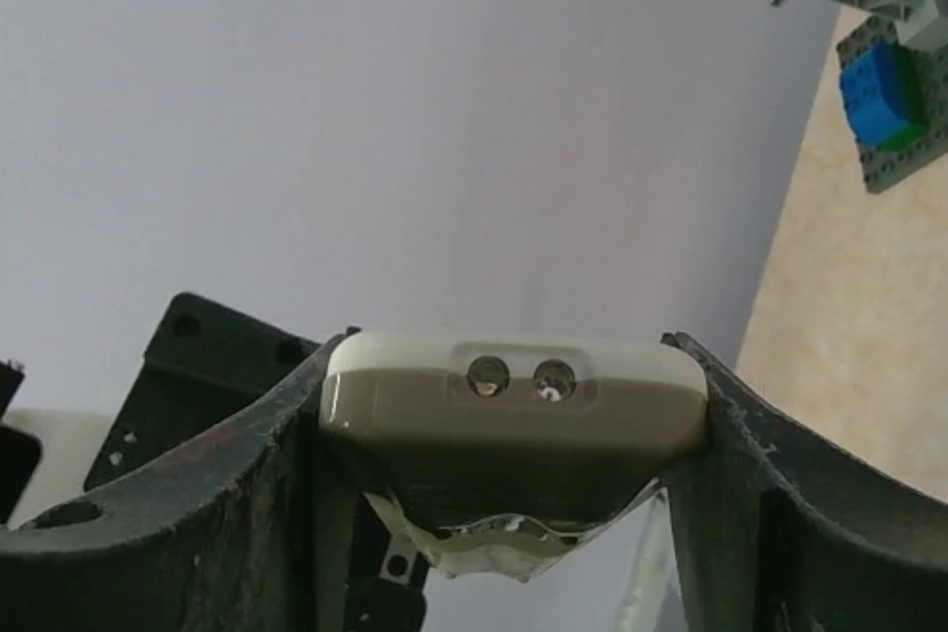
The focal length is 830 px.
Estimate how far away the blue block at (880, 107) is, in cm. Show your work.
Physical size ≈ 6.3 cm
Opposite edges: (869, 50), (887, 144)
Apparent size = √((887 − 869)² + (144 − 50)²) = 96 px
Depth = focal length × physical size / apparent size = 830 × 6.3 / 96 = 54.5 cm
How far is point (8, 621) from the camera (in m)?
0.048
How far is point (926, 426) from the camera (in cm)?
51.6
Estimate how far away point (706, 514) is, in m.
0.111
